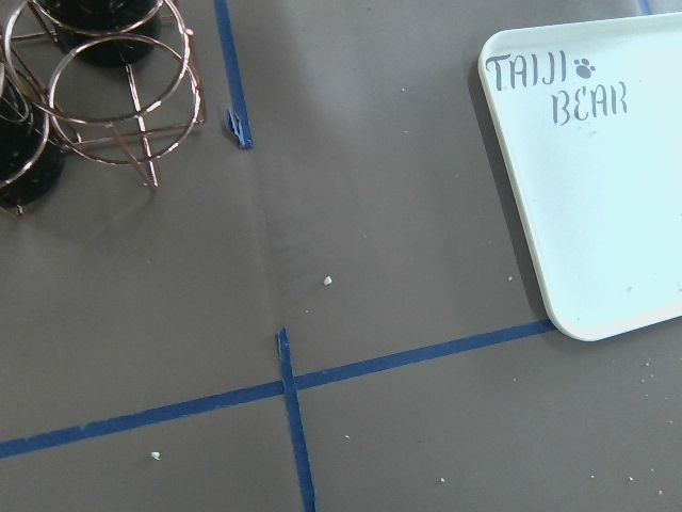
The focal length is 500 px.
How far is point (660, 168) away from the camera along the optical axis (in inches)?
17.24

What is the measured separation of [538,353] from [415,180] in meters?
0.166

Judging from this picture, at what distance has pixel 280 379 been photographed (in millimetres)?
346

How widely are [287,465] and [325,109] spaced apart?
26.3 centimetres

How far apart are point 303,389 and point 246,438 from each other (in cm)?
4.9

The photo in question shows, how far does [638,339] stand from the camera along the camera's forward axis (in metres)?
0.407

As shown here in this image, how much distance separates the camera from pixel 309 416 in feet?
1.134

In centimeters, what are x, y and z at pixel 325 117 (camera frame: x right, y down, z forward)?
(-1.2, -11.0, 38.5)

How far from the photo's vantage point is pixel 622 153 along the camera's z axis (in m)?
0.432

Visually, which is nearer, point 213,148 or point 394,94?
point 213,148

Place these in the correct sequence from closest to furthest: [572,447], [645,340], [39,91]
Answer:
[39,91], [572,447], [645,340]

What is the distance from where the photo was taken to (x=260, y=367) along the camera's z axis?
0.345m

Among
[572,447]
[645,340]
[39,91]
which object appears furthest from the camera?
[645,340]

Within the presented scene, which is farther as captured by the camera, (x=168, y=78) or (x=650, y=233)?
(x=650, y=233)

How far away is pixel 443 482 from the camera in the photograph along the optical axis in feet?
1.169

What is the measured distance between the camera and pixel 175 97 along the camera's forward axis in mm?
365

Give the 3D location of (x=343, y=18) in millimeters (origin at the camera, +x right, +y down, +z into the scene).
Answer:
(2, -195, 403)

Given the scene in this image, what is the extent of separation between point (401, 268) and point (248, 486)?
18.6cm

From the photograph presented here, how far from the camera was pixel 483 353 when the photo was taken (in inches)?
14.89

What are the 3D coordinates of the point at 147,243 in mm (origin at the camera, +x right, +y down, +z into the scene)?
(-134, -11, 344)

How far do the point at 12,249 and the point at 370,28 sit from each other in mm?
313

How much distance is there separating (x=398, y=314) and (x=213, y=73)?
228 millimetres

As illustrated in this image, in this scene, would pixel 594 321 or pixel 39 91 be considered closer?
pixel 39 91
